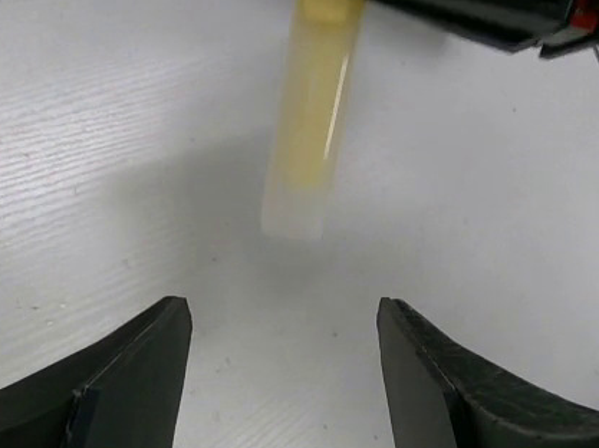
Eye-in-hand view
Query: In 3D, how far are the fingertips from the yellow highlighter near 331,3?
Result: 3.7 inches away.
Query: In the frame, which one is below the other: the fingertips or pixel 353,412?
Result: In the frame, pixel 353,412 is below the fingertips.
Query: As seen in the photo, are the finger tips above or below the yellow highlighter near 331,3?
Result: The finger tips appear below the yellow highlighter near 331,3 in the photo.
